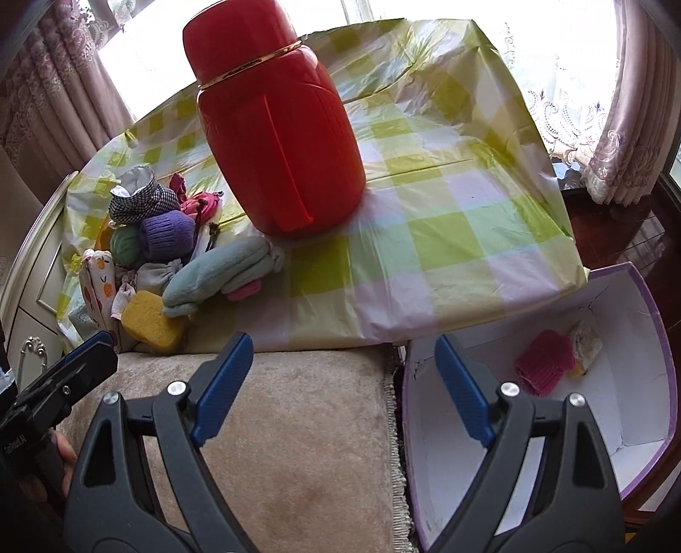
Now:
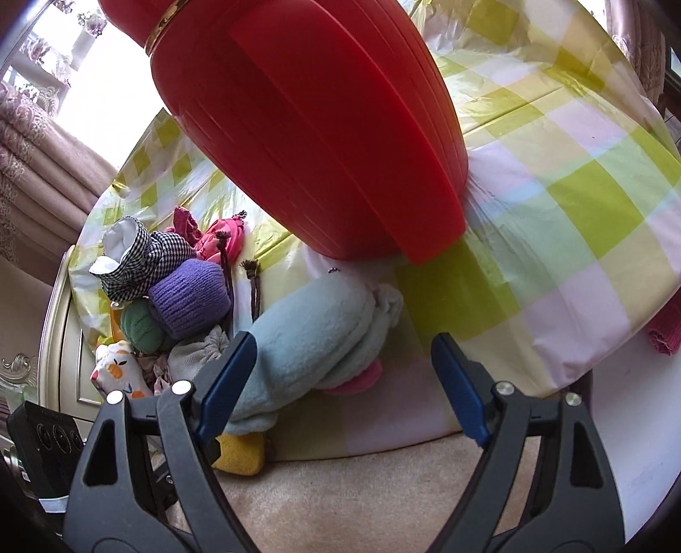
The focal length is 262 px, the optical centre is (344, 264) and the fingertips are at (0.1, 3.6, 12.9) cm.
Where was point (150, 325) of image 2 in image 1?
[134, 244]
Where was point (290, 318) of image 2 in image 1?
[220, 249]
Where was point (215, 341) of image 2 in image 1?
[175, 266]
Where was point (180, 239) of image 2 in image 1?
[174, 195]
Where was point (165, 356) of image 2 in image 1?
[135, 270]
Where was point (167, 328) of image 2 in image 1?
[145, 249]
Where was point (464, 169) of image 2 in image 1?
[356, 199]
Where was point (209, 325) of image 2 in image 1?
[174, 256]
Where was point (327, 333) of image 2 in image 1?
[236, 254]
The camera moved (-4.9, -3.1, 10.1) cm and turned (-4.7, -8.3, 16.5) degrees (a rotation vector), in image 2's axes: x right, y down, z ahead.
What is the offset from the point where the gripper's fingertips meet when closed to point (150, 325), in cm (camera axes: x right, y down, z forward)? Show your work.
In image 1: (134, 244)
Lens distortion: significant, but it mostly cancels in the depth
Corrected for the turn = (134, 244) rotated by (4.7, 8.3, -16.5) degrees = (189, 275)
Shift in y = 275 − 325 = -50 px
Pixels from centre = 275 − 264 = 11 px
Depth = (focal length × move down − pixels from centre × move ahead) / shift = (262 × (-3.1) − 11 × 10.1) / (-50) = (-812.2 − 111.1) / (-50) = -923.3 / (-50) = 18.5 cm
Right of the camera ≈ -17.6 cm
Down from the camera ≈ 5.5 cm
From the fingertips = (right, down, depth) − fingertips = (-17.6, 5.5, 18.5) − (0.1, 3.6, 12.9) = (-17.7, 1.9, 5.6) cm
Would closing now pinch that exact spot? no
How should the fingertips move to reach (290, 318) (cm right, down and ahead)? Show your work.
In image 1: (220, 249)
Lens distortion: small
Corrected for the turn = (220, 249) rotated by (4.7, 8.3, -16.5) degrees = (261, 258)
Shift in y = 258 − 318 = -60 px
Pixels from centre = 258 − 264 = -6 px
Depth = (focal length × move down − pixels from centre × move ahead) / shift = (262 × (-3.1) − (-6) × 10.1) / (-60) = (-812.2 − (-60.6)) / (-60) = -751.6 / (-60) = 12.5 cm
Right of the camera ≈ -2.7 cm
Down from the camera ≈ 2.7 cm
From the fingertips = (right, down, depth) − fingertips = (-2.7, 2.7, 12.5) − (0.1, 3.6, 12.9) = (-2.8, -0.9, -0.4) cm
Would closing now pinch that exact spot? maybe
